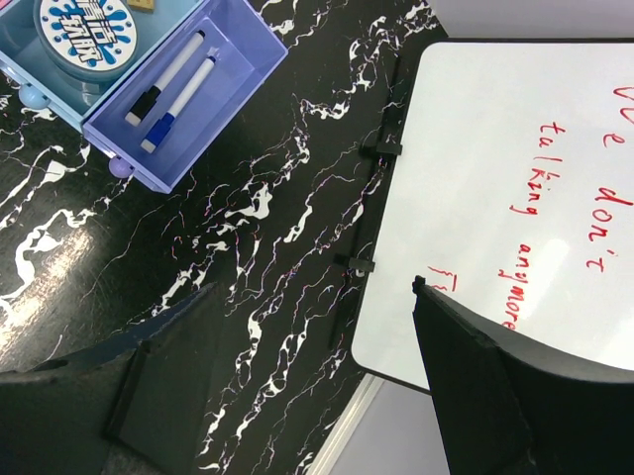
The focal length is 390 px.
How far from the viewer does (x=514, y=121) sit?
0.432 m

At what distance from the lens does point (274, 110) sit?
1.381ft

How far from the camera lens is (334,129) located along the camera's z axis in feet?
1.508

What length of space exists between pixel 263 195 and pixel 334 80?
16.1 centimetres

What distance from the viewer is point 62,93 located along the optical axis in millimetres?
322

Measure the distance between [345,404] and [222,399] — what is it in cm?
17.1

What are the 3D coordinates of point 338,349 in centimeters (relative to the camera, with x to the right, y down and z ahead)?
(2.2, 13.9, 49.7)

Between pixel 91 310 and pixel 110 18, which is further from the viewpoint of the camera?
pixel 91 310

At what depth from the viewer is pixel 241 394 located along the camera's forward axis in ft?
1.434

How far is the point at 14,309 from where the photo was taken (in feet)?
1.068

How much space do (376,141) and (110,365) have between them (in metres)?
0.458

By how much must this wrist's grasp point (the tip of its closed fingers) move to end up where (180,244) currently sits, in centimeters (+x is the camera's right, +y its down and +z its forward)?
(-13.8, -1.6, 23.8)

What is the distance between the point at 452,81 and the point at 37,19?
407 mm

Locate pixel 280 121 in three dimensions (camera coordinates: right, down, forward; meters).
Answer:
(-0.044, -0.132, 0.426)

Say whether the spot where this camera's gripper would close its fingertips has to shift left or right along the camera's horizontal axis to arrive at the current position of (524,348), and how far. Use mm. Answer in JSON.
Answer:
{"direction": "right", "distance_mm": 46}

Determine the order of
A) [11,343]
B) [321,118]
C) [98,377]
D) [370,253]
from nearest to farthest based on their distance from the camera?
[98,377] → [11,343] → [321,118] → [370,253]

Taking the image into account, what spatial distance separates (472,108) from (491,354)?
43.5 centimetres

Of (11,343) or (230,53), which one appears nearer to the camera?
(11,343)

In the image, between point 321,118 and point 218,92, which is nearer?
point 218,92

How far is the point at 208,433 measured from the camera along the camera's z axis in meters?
0.423

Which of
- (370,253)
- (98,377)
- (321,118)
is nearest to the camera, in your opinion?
(98,377)

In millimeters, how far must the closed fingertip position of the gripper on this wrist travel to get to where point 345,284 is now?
345

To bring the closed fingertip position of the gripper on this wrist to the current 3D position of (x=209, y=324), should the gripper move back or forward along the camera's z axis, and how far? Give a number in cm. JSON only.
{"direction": "back", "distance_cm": 1.8}

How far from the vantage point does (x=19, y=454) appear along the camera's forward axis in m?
0.055

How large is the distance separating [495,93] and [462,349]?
43.1 centimetres

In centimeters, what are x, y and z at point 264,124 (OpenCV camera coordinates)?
(-6.0, -12.7, 41.7)

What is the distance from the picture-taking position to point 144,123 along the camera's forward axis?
350 mm
